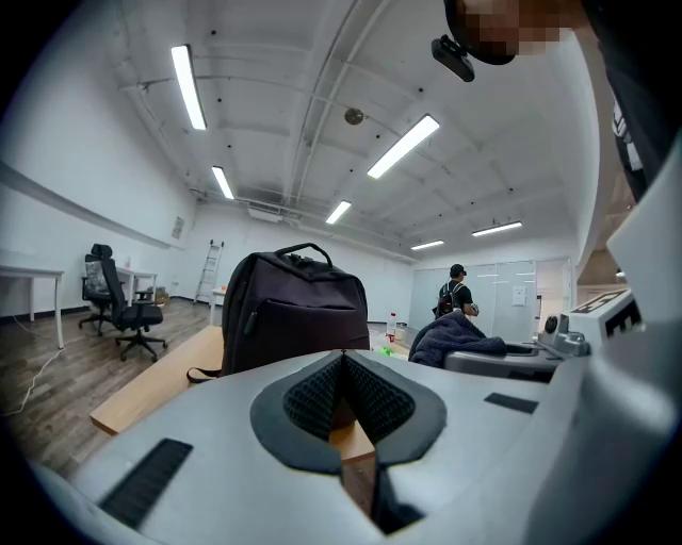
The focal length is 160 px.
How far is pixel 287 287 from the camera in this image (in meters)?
0.322

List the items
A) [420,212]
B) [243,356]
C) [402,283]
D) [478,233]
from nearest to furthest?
[243,356] < [478,233] < [420,212] < [402,283]

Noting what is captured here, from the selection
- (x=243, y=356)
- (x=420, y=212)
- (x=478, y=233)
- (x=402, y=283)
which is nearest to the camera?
(x=243, y=356)

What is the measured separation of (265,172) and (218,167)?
1245mm

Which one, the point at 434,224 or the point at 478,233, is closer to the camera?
the point at 478,233

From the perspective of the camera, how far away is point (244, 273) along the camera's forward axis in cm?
28.6

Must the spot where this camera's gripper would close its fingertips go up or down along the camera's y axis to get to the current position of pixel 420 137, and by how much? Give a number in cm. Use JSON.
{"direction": "up", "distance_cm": 157.0}

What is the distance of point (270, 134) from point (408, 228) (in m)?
5.076

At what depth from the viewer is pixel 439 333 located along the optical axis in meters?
0.141

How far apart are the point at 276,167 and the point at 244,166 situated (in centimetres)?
77.1

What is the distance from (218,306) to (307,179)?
166.33 inches

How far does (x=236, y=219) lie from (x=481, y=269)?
24.975ft

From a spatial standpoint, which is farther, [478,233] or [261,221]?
[261,221]

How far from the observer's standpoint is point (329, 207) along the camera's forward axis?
4781 mm

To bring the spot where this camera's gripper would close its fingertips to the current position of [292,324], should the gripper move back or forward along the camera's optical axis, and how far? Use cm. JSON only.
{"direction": "forward", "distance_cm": 15.0}

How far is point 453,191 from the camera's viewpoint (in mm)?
3215

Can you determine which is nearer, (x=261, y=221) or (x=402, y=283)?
(x=261, y=221)

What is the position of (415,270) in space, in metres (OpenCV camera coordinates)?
(3.047, -0.058, 6.404)

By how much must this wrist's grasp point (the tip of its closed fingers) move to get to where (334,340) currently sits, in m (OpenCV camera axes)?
(-0.023, 0.074, 0.179)

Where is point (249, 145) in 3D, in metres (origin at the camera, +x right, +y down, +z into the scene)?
(-1.784, -2.466, 2.385)

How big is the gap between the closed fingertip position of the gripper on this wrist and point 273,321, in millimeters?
185

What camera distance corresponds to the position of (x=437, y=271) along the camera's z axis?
5.439 metres

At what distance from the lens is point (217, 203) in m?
4.043

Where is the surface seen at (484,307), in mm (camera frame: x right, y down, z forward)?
(4092, 1006, 3706)

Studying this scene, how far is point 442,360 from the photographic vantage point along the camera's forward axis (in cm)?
12.2

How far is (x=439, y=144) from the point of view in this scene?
2115mm

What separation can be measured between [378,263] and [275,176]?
4.382 m
